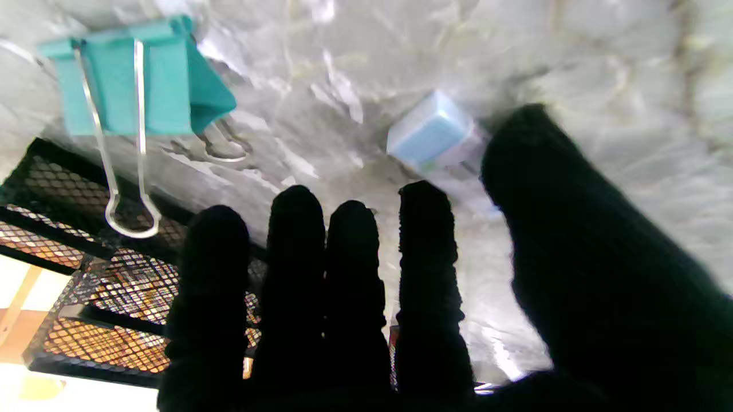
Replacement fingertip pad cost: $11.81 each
1. Tell me the distance from the viewpoint to the pale blue block at pixel column 430, row 129. Use mm.
The pale blue block at pixel column 430, row 129 has a depth from the camera of 88 mm.
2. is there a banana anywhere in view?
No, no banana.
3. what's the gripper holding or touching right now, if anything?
It looks to be at or touching a small pale blue and white block by the thumb, without a clear grasp.
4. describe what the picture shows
A black hand with its fingers spread reaches over a grey marbled surface with a large binder clip, a small pale block and a black mesh organizer on it.
5. How far away from the viewer does the point at column 595, row 121 sit (mm)?
The range from the camera to the point at column 595, row 121 is 84 mm.
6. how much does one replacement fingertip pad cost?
One replacement fingertip pad costs $11.81.
7. Find the depth of the teal binder clip at pixel column 138, row 79. Use mm.
Along the camera's viewing axis, the teal binder clip at pixel column 138, row 79 is 81 mm out.
